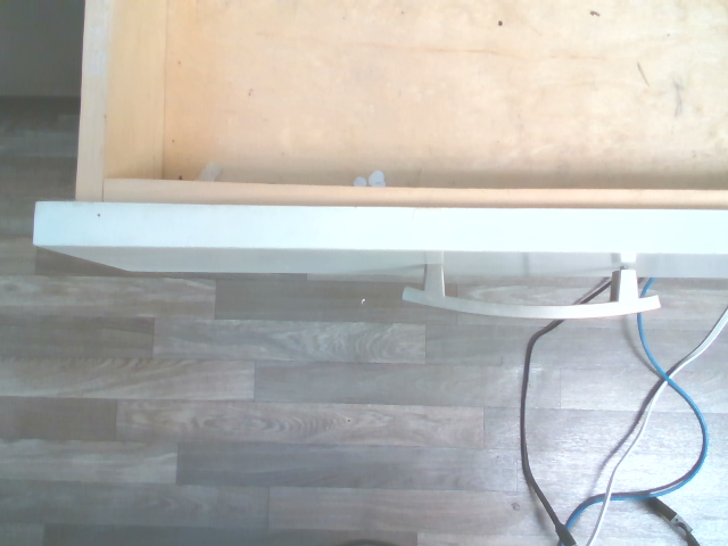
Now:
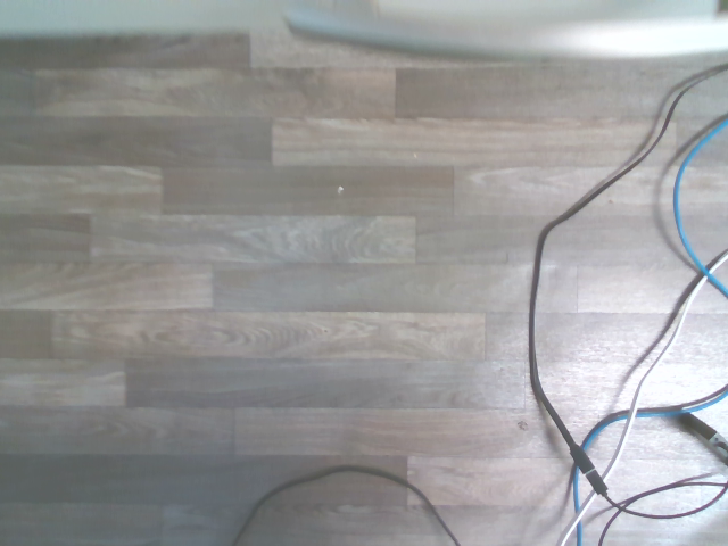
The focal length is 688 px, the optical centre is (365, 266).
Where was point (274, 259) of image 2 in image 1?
[307, 358]
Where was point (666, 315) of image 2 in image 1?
[634, 413]
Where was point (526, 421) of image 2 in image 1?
[518, 502]
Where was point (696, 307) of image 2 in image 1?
[659, 406]
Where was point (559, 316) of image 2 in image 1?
[545, 412]
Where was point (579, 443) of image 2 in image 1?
[563, 522]
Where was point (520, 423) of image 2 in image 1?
[513, 504]
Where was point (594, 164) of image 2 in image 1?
[572, 285]
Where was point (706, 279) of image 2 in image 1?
[667, 383]
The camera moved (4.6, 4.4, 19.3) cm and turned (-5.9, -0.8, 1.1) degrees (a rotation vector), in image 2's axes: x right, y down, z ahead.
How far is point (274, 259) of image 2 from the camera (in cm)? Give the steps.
Match in image 1: (307, 358)
Lens distortion: small
Without the rotation = (307, 358) rotated by (5.9, 0.8, -1.1) degrees = (318, 288)
Shift in x = 318 - 274 = 44 px
Pixels from centre = 318 - 365 = -47 px
Depth = (focal length * move right - pixels from centre * move ahead) / shift = (688 * 4.6 - (-47) * 19.3) / 44 = (3164.8 - (-907.1)) / 44 = 4071.9 / 44 = 92.5 cm
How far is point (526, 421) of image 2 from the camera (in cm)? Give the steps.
Match in image 1: (518, 502)
Lens distortion: small
Without the rotation = (518, 502) rotated by (5.9, 0.8, -1.1) degrees = (527, 423)
Shift in y = 423 - 421 = 2 px, too small to triangulate
Depth by eye ~ 93.8 cm
